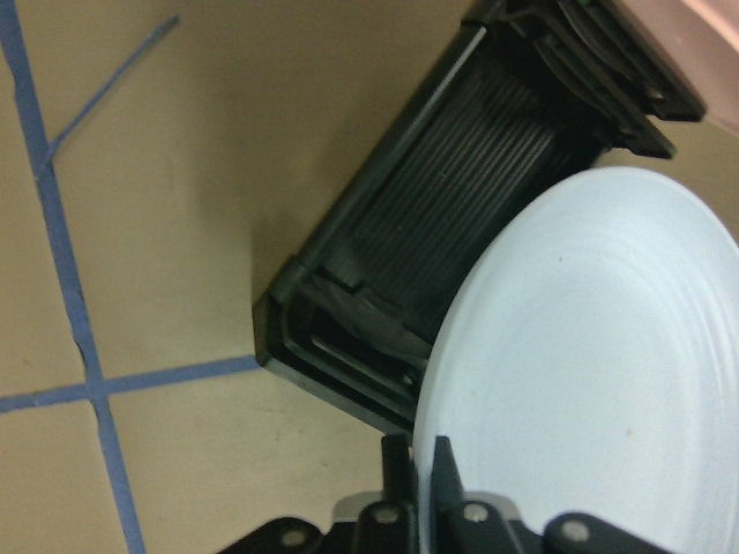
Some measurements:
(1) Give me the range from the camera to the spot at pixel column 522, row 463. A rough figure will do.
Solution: It's about 181 mm away.
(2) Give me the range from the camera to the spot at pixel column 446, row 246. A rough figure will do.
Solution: It's about 304 mm away.
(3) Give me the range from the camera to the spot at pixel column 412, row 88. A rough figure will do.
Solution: It's about 296 mm away.
